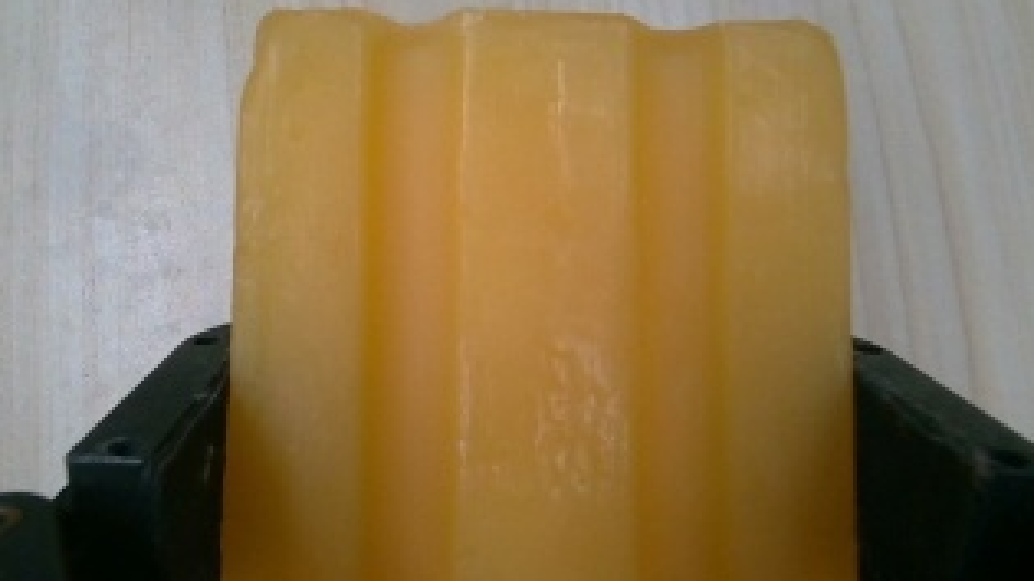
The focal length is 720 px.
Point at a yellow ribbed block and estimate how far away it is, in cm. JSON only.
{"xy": [543, 359], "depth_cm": 7.4}
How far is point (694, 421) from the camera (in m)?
0.075
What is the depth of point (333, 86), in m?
0.078
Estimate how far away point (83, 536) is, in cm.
6.4
